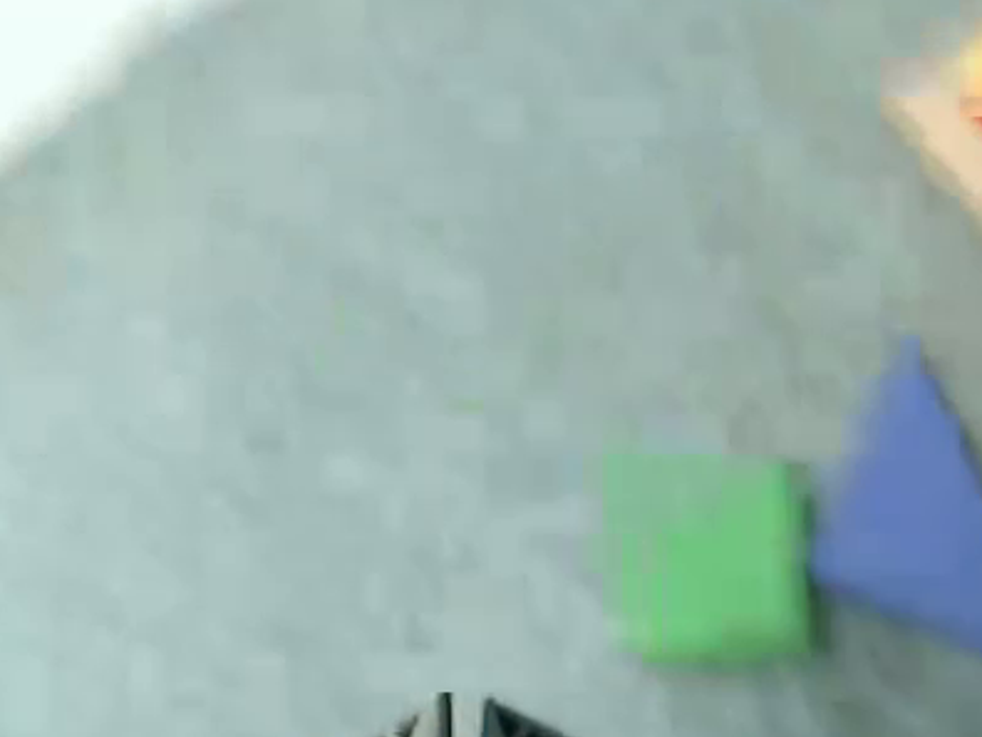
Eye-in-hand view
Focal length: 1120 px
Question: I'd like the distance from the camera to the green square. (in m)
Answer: approximately 0.210 metres

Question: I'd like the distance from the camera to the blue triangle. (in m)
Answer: approximately 0.195 metres

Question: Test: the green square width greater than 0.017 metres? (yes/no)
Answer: yes

